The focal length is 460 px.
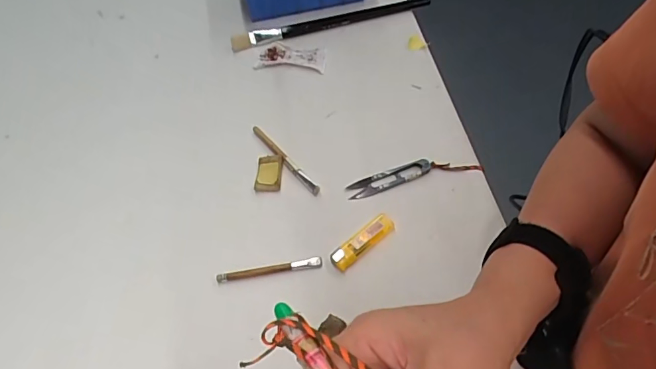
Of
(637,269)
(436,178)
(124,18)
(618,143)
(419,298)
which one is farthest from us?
(124,18)

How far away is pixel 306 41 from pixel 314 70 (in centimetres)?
5.1

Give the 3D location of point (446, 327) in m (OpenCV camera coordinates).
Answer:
(0.061, 0.074, 0.235)

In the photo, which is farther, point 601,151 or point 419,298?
point 419,298

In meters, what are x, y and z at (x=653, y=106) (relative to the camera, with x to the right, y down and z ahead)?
(0.203, -0.049, 0.283)

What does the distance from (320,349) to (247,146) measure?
1.337ft

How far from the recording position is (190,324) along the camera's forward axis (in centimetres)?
46.9

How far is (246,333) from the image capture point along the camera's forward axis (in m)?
0.464

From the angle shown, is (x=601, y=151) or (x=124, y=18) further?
(x=124, y=18)

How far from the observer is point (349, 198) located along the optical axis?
0.540 m

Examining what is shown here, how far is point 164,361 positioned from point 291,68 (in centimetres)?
40.7

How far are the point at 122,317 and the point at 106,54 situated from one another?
0.419m

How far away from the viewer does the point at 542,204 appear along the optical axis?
0.319 meters

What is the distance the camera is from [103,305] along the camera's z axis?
0.504 metres

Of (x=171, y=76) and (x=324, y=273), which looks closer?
(x=324, y=273)

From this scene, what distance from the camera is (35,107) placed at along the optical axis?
67.5 centimetres

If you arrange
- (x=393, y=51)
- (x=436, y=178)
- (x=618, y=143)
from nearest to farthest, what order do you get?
(x=618, y=143)
(x=436, y=178)
(x=393, y=51)

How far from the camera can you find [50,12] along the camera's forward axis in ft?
2.533

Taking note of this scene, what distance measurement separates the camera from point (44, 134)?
643 millimetres

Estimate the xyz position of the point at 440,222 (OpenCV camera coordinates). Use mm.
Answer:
(126, 43, 514)

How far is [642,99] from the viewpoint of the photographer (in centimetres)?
28.8

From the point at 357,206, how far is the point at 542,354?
0.276 m

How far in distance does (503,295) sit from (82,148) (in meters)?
0.580
